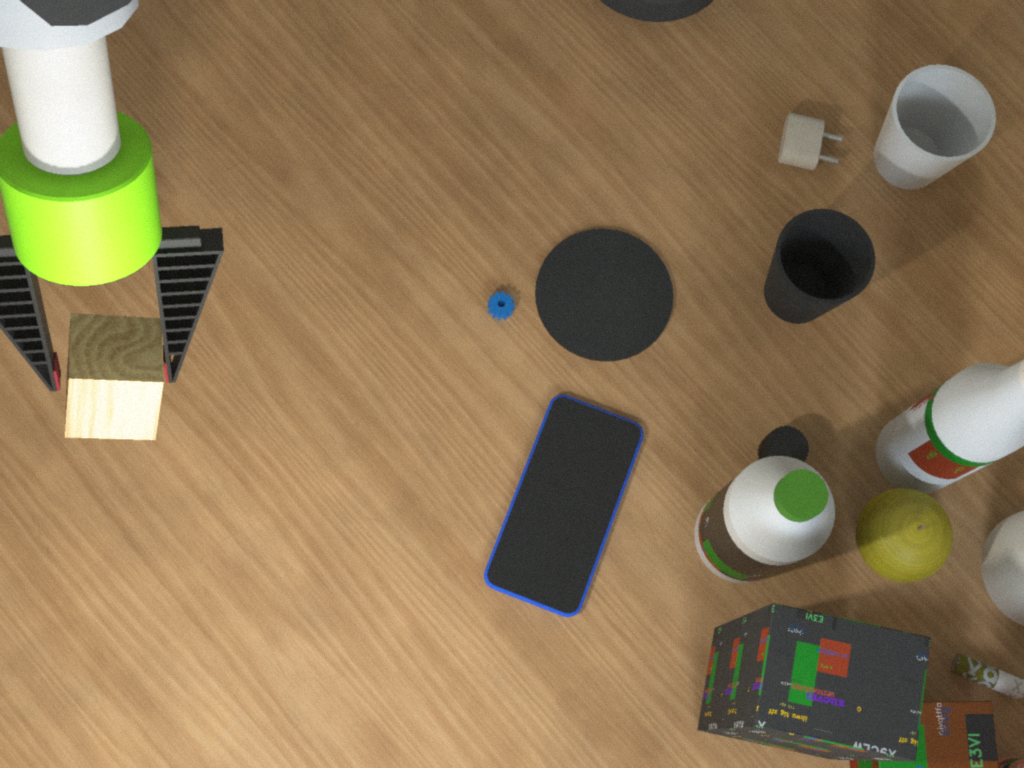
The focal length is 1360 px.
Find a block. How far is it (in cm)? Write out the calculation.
Pixel: (113, 377)
Edges: (112, 438), (116, 316)
Size in the image = √((116 - 112)² + (438 - 316)²) = 122 px
True size ≈ 6.6 cm
Distance from the camera = focal length · true size / size in the image = 1360 · 6.6 / 122 = 73.6 cm
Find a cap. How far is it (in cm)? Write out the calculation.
Pixel: (784, 444)
Edges: (761, 442), (807, 444)
Size in the image = √((807 - 761)² + (444 - 442)²) = 46 px
True size ≈ 3.3 cm
Distance from the camera = focal length · true size / size in the image = 1360 · 3.3 / 46 = 97.6 cm
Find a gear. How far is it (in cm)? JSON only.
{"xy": [501, 301], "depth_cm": 99.7}
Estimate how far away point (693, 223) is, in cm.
103.1
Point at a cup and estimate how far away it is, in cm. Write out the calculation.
Pixel: (818, 265)
Edges: (764, 290), (866, 233)
Size in the image = √((866 - 764)² + (290 - 233)²) = 117 px
True size ≈ 8.3 cm
Distance from the camera = focal length · true size / size in the image = 1360 · 8.3 / 117 = 96.5 cm
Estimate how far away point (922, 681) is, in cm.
78.2
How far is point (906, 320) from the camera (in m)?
1.021
